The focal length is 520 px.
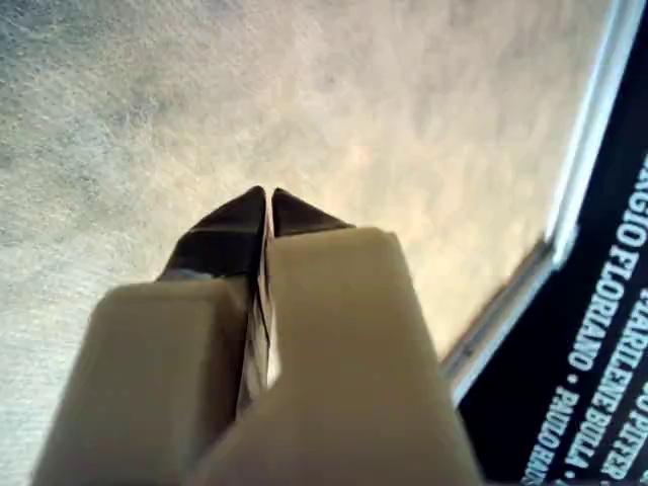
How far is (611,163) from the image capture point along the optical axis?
537mm
